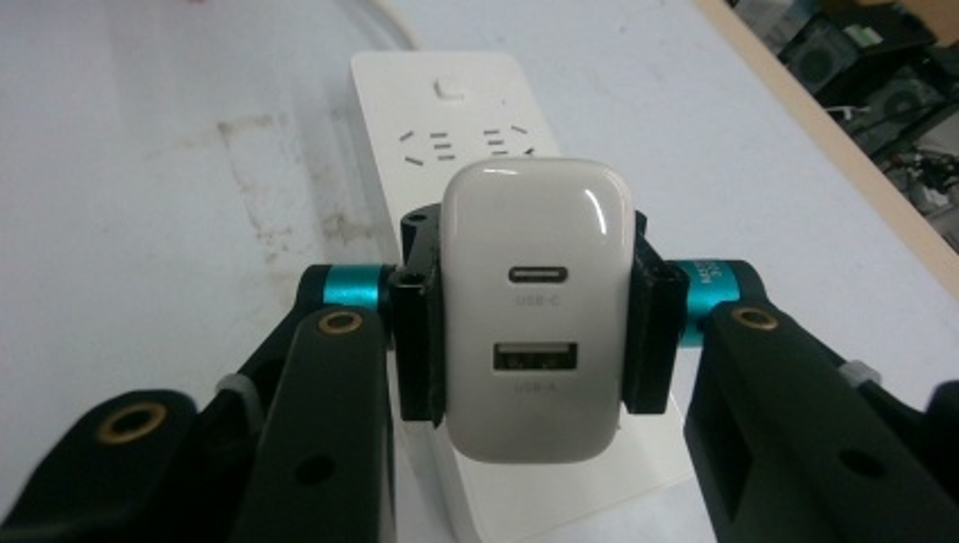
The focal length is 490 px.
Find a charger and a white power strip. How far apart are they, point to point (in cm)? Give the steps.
Charger: pixel (537, 218), depth ≈ 9.0 cm
White power strip: pixel (448, 109), depth ≈ 22.6 cm
Offset across the image ≈ 6.9 cm
Depth offset = 22.6 - 9.0 = 13.6 cm
Straight-line distance = sqrt(offset across the image^2 + depth offset^2) = sqrt(6.9^2 + 13.6^2) = 15.3 cm
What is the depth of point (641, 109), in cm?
31.0
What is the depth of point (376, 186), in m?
0.206
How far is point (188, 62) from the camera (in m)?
0.239
